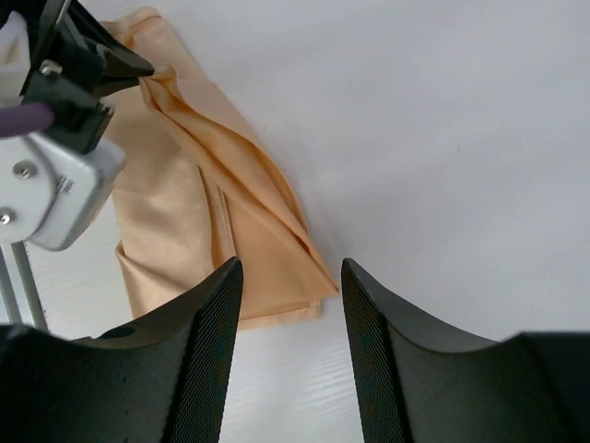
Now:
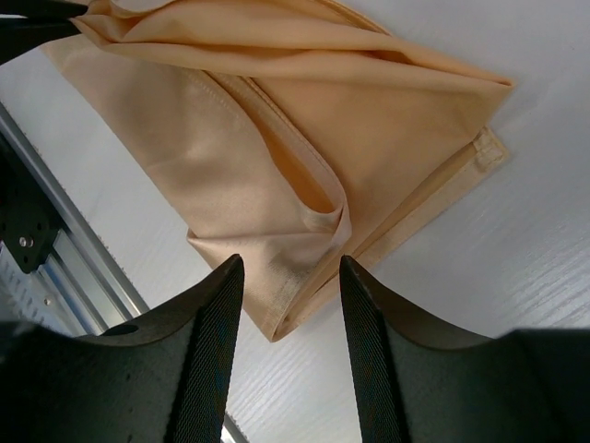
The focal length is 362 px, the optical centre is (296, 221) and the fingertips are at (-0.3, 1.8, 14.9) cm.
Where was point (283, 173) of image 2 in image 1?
[212, 254]
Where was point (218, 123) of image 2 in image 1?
[185, 196]
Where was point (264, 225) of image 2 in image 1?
[178, 276]
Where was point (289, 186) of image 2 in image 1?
[211, 264]
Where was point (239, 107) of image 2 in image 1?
[205, 199]
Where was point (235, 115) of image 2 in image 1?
[200, 201]
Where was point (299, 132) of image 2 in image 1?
[232, 239]
